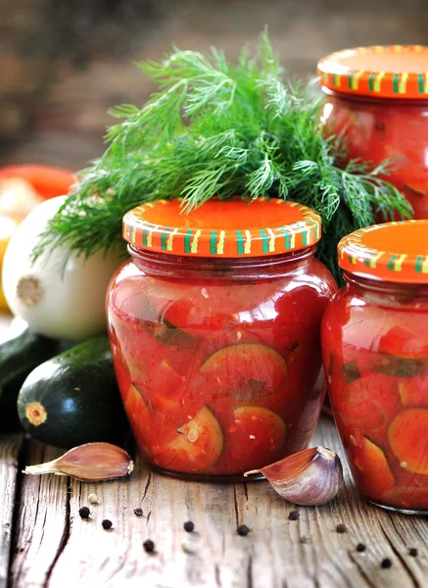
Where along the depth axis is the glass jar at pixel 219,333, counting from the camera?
The glass jar at pixel 219,333 sits about 58.6 cm away.
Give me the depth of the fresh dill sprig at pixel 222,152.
Roughly 63.4 cm from the viewpoint.
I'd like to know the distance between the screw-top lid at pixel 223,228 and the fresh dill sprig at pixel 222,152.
Best guess: 5.6 cm.
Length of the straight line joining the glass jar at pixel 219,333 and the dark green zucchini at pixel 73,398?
I get 9.6 cm.
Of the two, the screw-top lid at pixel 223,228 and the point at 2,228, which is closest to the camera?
The screw-top lid at pixel 223,228, it seems.
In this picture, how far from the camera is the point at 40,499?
61.3 cm from the camera.
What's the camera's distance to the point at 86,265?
Its depth is about 69.8 cm.
